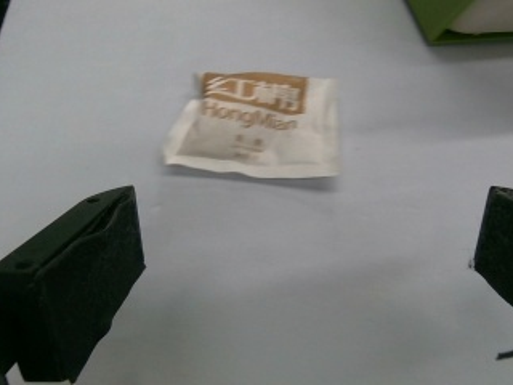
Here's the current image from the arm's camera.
(1) For a two-finger grasp, how wide is the thin white packet? Use a full sentence.
Solution: The estimated width of the thin white packet is 4.3 cm.
(2) How long do you think the thin white packet is? Use a full sentence.
Solution: Based on the photo, the length of the thin white packet is estimated at 6.5 cm.
(3) distance camera the thin white packet
Use a full sentence.
Solution: In this image, the depth of the thin white packet is roughly 13.6 cm.
